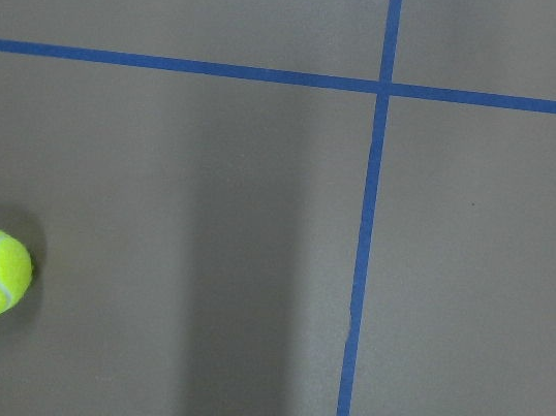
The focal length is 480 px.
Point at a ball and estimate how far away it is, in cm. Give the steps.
Location: (12, 258)
Opposite edges: (14, 238), (14, 305)
Size in the image = 305 - 238 = 67 px
Physical size ≈ 5.1 cm
Distance from the camera = focal length * physical size / size in the image = 480 * 5.1 / 67 = 36.5 cm
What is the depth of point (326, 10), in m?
0.390
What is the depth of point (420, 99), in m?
0.386
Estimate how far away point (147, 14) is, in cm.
39.7
